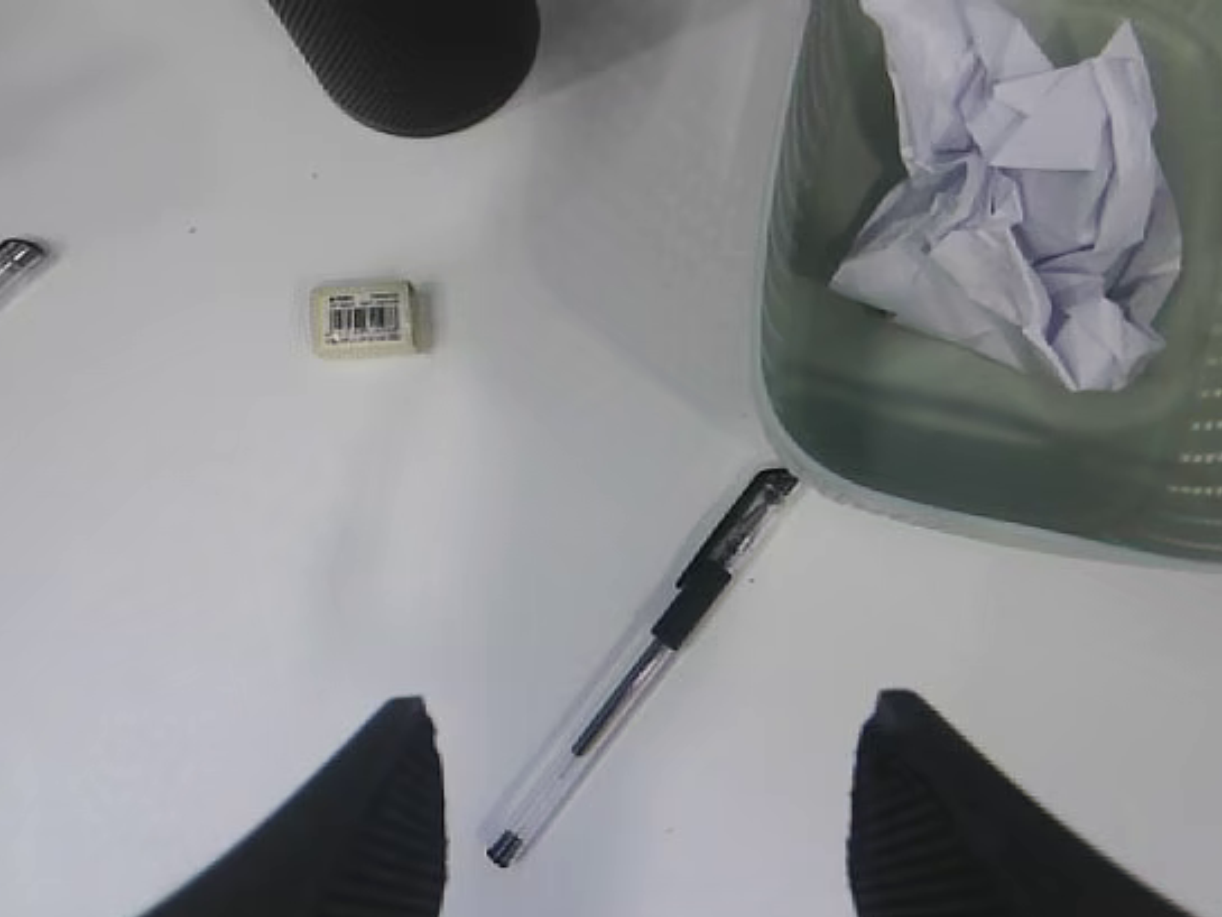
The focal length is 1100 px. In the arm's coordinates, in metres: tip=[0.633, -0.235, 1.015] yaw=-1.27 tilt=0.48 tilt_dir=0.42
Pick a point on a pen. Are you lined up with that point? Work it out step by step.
Pen: pixel (646, 662)
Spot straight below the gripper: (667, 608)
Gap right in the picture: about -0.006 m
Gap up in the picture: about -0.017 m
Picture right, in the arm's axes = (cos(yaw), sin(yaw)) = (cos(-1.27), sin(-1.27)) = (0.296, -0.955)
Picture up, in the arm's axes = (-sin(yaw), cos(yaw)) = (0.955, 0.296)
Move = gap right * picture right + gap up * picture up = -0.006 * (0.296, -0.955) + (-0.017) * (0.955, 0.296) = (-0.018, 0.001) m
New position = tip + move = (0.633, -0.235) + (-0.018, 0.001) = (0.615, -0.234) m
Distance to move = sqrt((-0.018)^2 + 0.001^2) = 0.018 m
Lined up (within 0.02 m)? 0.018 < 0.02, so yes
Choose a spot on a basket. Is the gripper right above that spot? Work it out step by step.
Basket: pixel (983, 460)
Spot straight below the gripper: (667, 608)
Gap right in the picture: about 0.100 m
Gap up in the picture: about 0.046 m
Picture right, in the arm's axes = (cos(yaw), sin(yaw)) = (cos(-1.27), sin(-1.27)) = (0.296, -0.955)
Picture up, in the arm's axes = (-sin(yaw), cos(yaw)) = (0.955, 0.296)
Move = gap right * picture right + gap up * picture up = 0.100 * (0.296, -0.955) + 0.046 * (0.955, 0.296) = (0.074, -0.082) m
New position = tip + move = (0.633, -0.235) + (0.074, -0.082) = (0.707, -0.317) m
Distance to move = sqrt(0.074^2 + (-0.082)^2) = 0.110 m
Lined up (within 0.02 m)? 0.110 >= 0.02, so no
